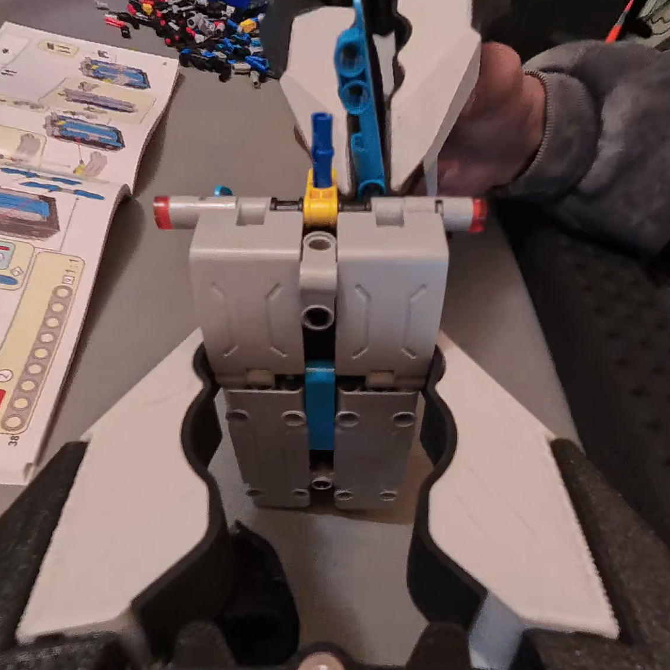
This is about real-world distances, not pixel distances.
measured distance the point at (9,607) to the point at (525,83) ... 29 cm
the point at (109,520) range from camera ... 7 cm
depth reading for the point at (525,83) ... 25 cm
